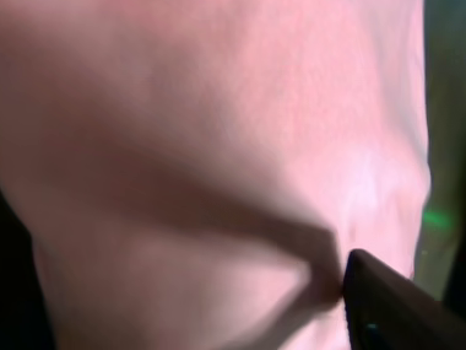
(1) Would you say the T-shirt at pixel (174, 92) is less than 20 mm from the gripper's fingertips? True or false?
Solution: false
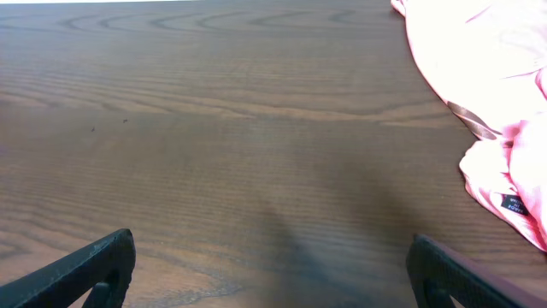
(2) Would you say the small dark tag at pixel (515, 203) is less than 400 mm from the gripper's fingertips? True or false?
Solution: true
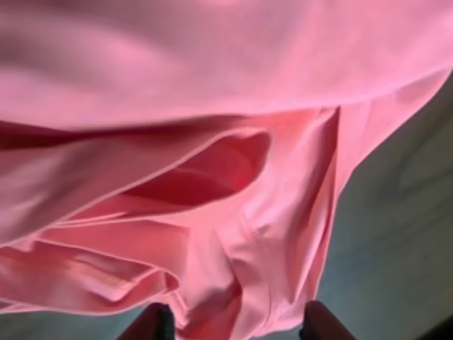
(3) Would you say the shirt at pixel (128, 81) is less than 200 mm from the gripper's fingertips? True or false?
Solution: true
